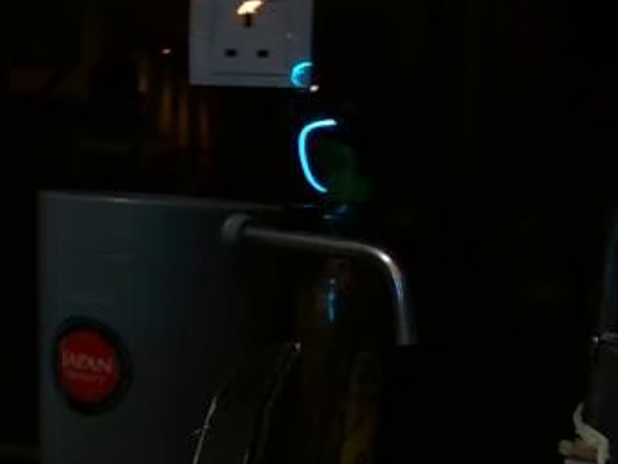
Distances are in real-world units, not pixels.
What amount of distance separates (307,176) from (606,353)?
1.327ft

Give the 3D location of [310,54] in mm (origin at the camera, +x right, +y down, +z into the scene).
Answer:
(2, -117, 489)

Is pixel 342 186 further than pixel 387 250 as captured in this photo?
Yes

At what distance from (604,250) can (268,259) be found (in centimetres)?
18.8

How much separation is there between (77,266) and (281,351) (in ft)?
0.963

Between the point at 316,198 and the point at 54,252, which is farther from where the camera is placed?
the point at 316,198

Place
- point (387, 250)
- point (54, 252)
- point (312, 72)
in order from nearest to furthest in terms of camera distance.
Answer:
point (387, 250) → point (54, 252) → point (312, 72)

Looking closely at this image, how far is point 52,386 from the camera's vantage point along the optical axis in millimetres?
381

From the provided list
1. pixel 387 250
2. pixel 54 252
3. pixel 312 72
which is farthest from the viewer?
pixel 312 72

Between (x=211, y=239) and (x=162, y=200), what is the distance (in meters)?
0.031

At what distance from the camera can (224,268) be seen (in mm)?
372

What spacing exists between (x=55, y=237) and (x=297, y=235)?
0.125 metres

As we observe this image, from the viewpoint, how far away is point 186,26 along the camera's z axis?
19.90 inches

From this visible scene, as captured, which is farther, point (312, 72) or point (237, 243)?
point (312, 72)

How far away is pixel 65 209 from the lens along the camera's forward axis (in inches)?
14.79

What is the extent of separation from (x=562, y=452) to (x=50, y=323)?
0.952 feet

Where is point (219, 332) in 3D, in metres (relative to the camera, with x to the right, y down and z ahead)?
(-0.044, 0.050, 0.374)

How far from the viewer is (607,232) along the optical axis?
403mm

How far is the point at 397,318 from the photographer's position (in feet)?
0.971

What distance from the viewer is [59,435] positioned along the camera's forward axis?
0.382 m

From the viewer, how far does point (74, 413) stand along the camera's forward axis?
37.5 centimetres

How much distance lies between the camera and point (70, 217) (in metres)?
0.373

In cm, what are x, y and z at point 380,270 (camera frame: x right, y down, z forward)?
(3.0, 1.5, 30.3)
